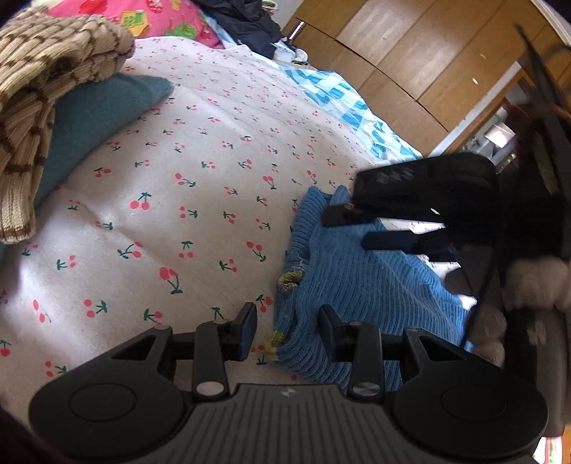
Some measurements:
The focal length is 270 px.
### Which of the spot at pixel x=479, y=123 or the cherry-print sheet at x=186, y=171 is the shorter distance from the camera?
the cherry-print sheet at x=186, y=171

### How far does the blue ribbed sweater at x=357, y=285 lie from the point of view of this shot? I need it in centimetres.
20.2 cm

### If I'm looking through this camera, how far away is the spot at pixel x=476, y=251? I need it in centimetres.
12.3 cm

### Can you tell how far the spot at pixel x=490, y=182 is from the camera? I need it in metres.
0.092 m

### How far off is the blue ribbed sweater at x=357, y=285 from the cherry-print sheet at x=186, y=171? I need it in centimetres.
16.5 cm

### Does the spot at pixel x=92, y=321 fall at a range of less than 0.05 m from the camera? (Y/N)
N

